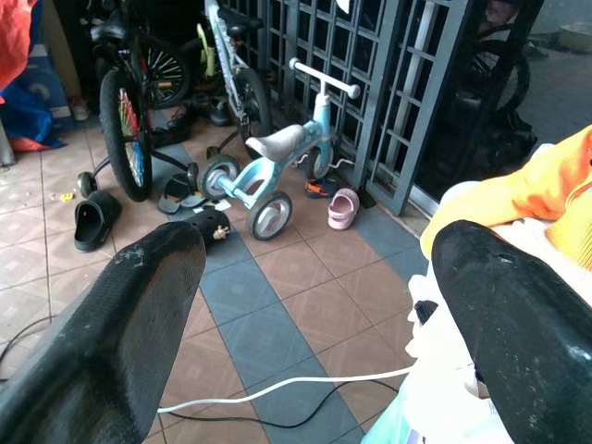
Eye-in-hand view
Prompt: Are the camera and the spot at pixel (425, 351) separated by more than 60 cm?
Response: No

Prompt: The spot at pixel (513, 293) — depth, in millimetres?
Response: 69 mm

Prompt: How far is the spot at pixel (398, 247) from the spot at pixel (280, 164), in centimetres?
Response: 47.1 cm

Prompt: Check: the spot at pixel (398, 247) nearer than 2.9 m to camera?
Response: Yes

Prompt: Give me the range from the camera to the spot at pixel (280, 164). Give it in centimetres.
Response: 122.6 cm

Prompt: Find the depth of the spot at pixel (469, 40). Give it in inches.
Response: 41.8 in

